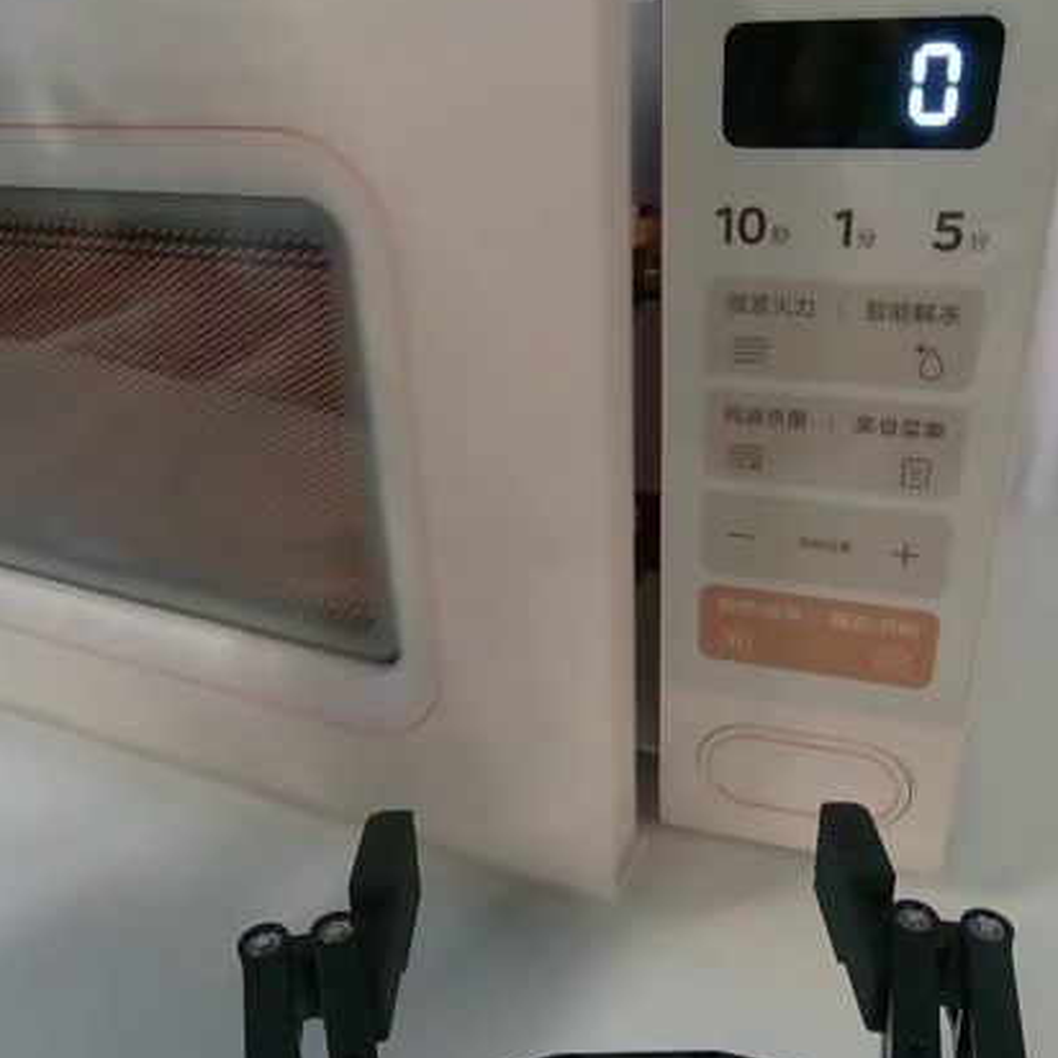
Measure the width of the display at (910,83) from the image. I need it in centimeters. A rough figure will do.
Best guess: 2 cm.

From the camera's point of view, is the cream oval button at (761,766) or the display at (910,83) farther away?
Farther: the cream oval button

